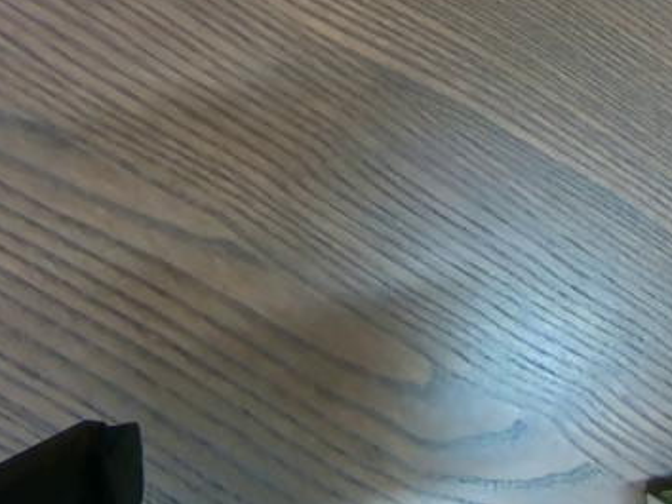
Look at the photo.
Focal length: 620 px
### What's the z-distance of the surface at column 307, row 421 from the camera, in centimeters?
21.6 cm

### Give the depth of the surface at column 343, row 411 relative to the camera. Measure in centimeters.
21.6 cm

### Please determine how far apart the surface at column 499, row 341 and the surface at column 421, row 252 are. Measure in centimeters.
4.3 cm

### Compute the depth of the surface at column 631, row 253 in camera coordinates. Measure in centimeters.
22.0 cm

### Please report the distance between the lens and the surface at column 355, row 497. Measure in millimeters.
214 mm

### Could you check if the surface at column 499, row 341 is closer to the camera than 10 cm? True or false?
false

